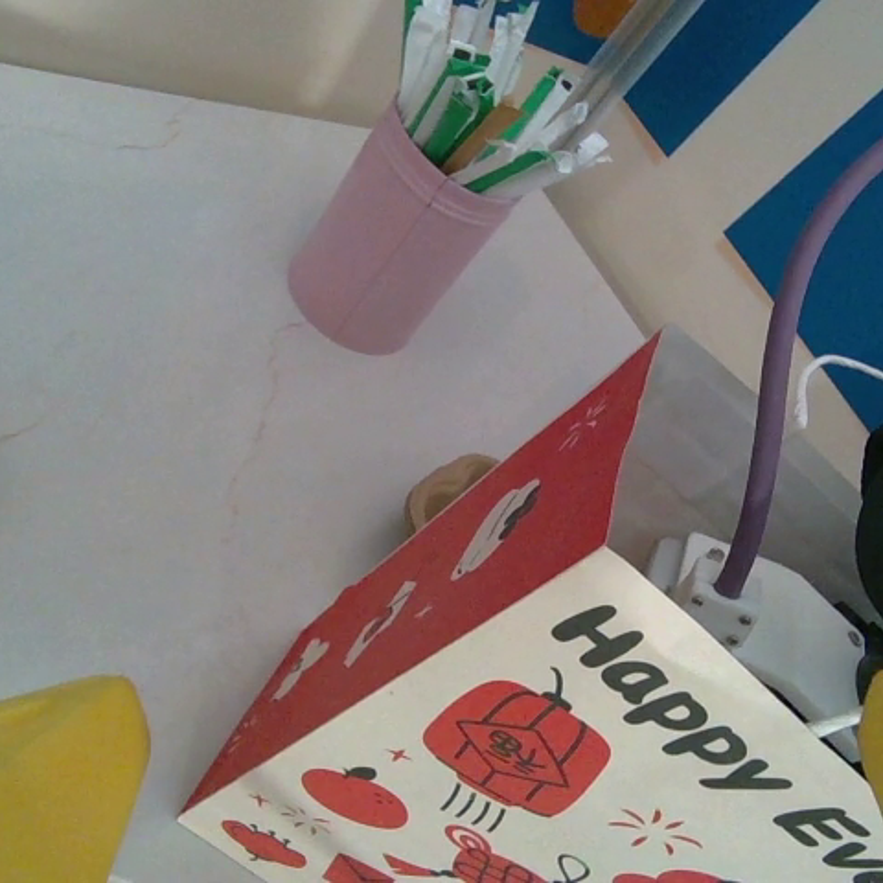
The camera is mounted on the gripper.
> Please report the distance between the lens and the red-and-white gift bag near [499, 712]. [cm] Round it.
About 19 cm.
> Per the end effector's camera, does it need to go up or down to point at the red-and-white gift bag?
Down.
